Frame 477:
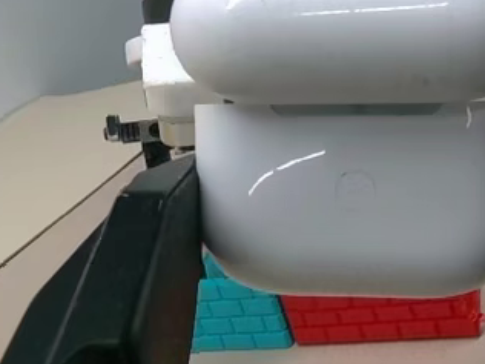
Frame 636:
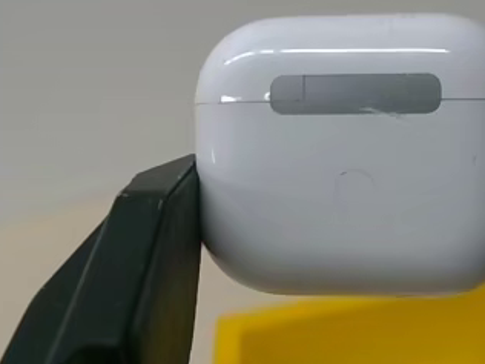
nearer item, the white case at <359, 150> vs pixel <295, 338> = white case at <359, 150>
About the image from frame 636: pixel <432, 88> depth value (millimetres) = 83
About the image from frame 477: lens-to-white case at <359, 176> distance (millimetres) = 87
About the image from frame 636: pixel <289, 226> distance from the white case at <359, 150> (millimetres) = 15
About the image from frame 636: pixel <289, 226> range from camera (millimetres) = 89
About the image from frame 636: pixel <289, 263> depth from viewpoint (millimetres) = 91
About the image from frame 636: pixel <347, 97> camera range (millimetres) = 85
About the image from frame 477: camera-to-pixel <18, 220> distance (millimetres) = 460
